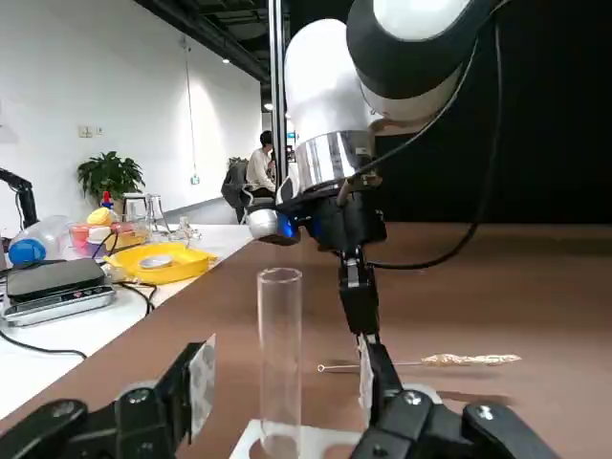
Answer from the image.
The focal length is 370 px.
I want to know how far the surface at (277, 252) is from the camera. 88.3 cm
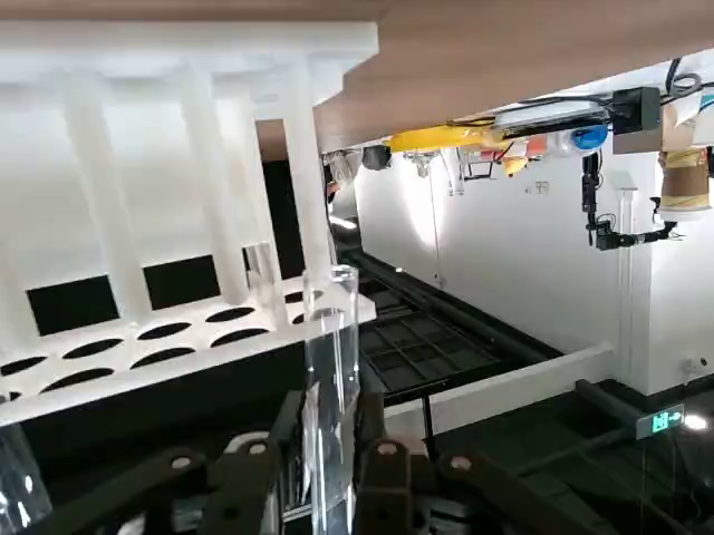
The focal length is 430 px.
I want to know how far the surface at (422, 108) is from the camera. 36.1 cm
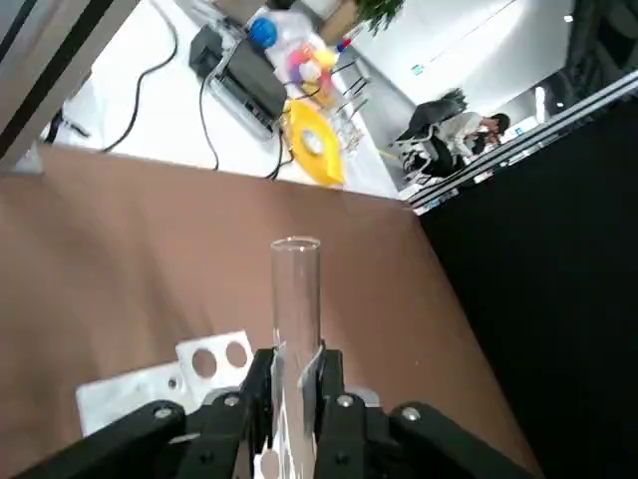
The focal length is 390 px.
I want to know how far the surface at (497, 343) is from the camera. 124.8 cm
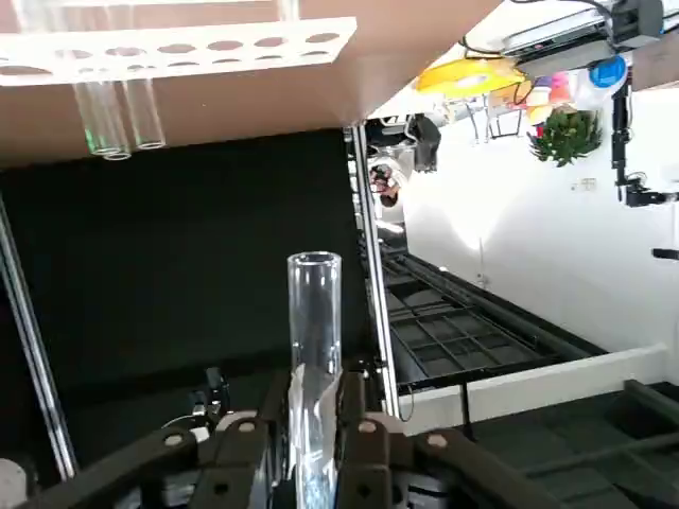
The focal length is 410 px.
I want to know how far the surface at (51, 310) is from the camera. 133.5 cm
